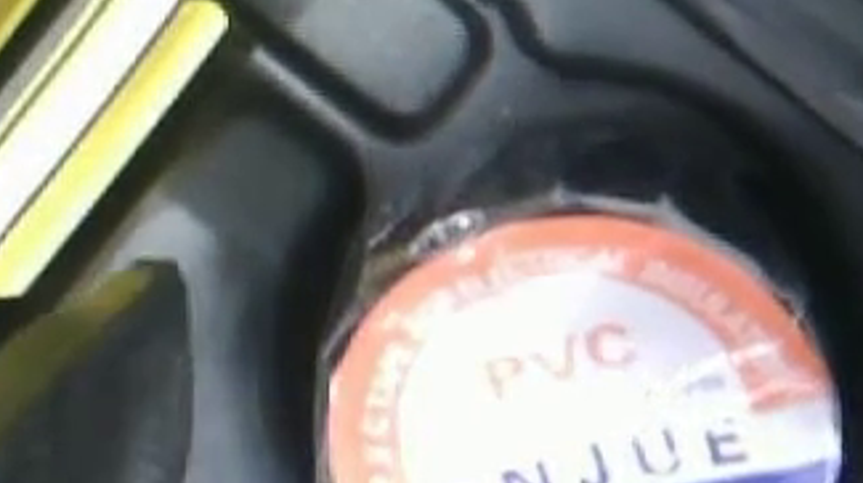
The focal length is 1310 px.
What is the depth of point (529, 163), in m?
0.134
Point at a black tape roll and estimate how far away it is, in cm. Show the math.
Location: (577, 460)
Opposite edges: (319, 434), (823, 353)
Apparent size = sqrt((823 - 319)^2 + (434 - 353)^2) = 510 px
Actual size ≈ 5.0 cm
Depth = focal length * actual size / apparent size = 1310 * 5.0 / 510 = 12.8 cm
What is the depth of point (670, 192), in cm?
12.8
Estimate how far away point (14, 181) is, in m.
0.140
